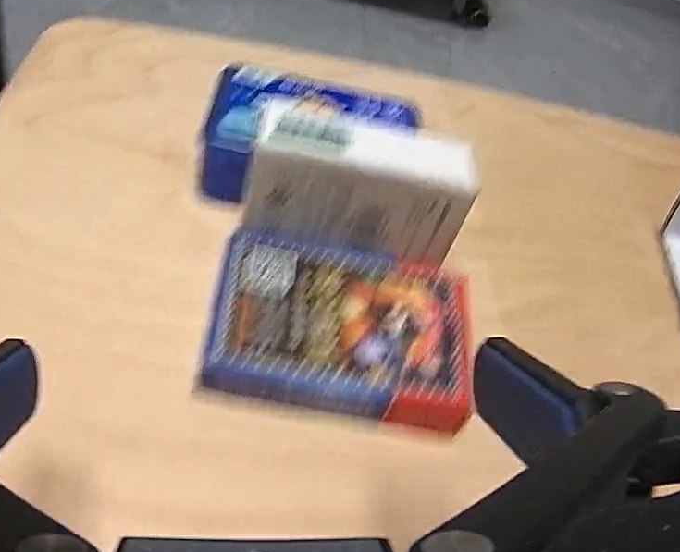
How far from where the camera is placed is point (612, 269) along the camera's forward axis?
30.8 centimetres

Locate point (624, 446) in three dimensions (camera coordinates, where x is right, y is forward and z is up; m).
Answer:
(0.038, 0.085, -0.023)

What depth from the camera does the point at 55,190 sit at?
0.255 m

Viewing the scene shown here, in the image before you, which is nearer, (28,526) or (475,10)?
(28,526)

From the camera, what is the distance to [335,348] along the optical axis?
21.8 centimetres

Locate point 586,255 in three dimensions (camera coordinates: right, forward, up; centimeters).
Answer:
(11.6, 31.1, 0.7)

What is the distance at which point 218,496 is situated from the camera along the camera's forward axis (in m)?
0.196

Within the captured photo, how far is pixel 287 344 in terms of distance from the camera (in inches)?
8.40

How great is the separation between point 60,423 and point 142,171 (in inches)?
4.70

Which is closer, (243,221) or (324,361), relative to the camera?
(324,361)

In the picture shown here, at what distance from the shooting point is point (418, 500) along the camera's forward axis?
0.212m

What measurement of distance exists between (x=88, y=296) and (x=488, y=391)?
0.496 ft

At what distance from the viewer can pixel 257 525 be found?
19.3 cm

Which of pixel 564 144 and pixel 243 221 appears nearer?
pixel 243 221

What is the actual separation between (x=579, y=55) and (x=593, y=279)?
3.924ft

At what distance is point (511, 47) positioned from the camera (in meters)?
1.276

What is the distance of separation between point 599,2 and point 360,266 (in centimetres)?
163.3
